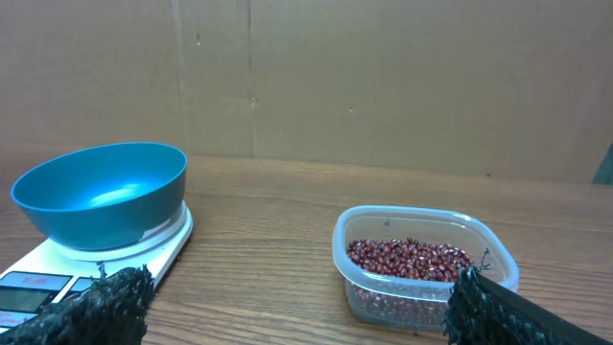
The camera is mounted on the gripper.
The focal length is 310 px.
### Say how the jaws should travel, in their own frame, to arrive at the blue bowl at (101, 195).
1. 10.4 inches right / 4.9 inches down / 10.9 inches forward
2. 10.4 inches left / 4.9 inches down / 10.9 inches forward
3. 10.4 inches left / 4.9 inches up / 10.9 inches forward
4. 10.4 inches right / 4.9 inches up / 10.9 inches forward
2. 10.4 inches left / 4.9 inches down / 10.9 inches forward

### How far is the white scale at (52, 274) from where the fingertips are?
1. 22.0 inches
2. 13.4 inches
2. 13.4 inches

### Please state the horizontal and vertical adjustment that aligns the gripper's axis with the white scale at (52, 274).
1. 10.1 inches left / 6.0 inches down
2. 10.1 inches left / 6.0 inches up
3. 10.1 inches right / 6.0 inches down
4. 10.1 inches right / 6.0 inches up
1. 10.1 inches left / 6.0 inches down

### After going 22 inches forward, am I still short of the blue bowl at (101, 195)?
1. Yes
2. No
2. No

